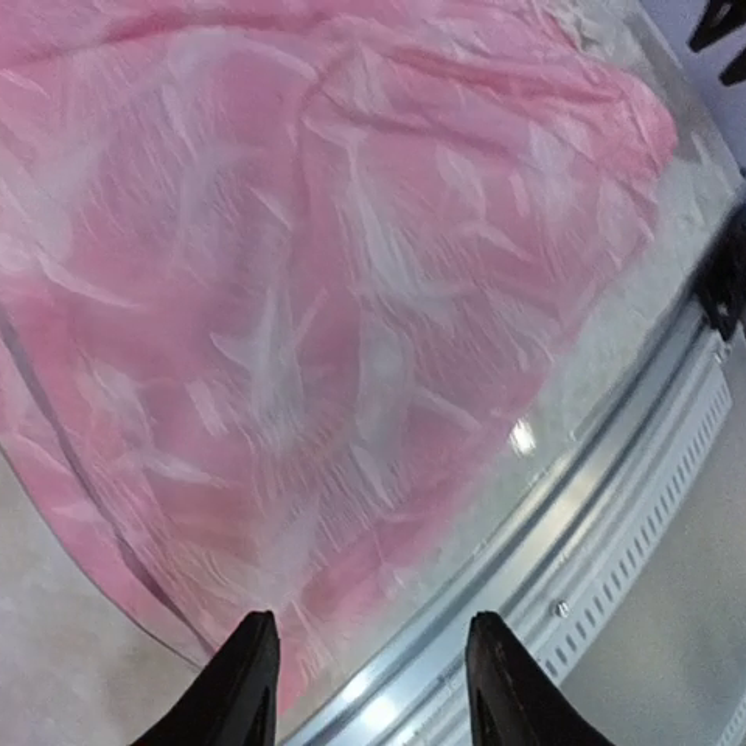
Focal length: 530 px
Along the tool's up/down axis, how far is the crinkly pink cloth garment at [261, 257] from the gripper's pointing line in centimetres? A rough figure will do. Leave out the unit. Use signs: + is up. 3
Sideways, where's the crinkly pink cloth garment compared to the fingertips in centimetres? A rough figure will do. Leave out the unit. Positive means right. -5
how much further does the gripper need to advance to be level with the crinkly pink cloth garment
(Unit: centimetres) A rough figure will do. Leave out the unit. 18
